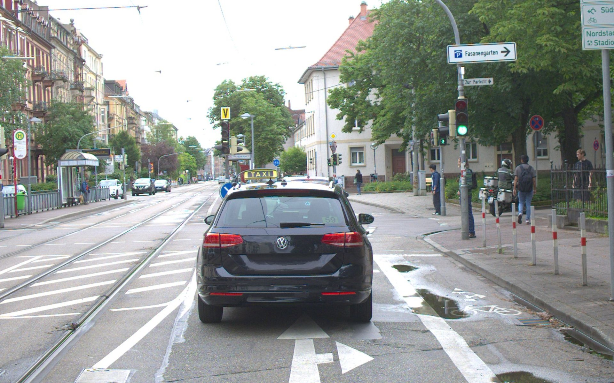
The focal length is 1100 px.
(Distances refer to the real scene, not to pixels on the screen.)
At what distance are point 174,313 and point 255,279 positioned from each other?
2513mm

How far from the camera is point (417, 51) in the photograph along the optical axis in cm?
4321

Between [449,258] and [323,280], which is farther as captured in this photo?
[449,258]

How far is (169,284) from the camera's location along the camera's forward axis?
15.5 metres

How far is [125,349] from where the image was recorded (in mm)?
9729

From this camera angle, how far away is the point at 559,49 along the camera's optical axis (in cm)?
2952

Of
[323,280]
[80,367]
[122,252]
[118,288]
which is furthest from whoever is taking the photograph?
[122,252]

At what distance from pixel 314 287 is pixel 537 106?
36143 millimetres

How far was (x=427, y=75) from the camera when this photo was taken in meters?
44.5

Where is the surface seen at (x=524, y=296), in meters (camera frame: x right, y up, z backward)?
(2.78, -1.37, -13.85)

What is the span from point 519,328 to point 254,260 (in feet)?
10.2

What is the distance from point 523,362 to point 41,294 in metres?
7.53

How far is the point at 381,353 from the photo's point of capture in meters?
9.58

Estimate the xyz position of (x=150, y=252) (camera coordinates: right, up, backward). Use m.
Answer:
(-3.08, -1.29, -21.87)

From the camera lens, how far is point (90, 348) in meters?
9.84

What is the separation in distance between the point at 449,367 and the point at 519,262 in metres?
8.72

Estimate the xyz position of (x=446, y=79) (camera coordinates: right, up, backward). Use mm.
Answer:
(5655, 4300, -43775)

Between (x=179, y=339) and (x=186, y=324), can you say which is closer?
(x=179, y=339)

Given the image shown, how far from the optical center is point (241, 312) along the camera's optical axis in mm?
10088

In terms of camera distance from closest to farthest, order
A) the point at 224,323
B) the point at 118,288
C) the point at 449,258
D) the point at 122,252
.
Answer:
1. the point at 224,323
2. the point at 118,288
3. the point at 449,258
4. the point at 122,252

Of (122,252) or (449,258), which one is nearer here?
(449,258)

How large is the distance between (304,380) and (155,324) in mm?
3224

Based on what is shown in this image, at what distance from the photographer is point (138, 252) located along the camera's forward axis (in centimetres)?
2198
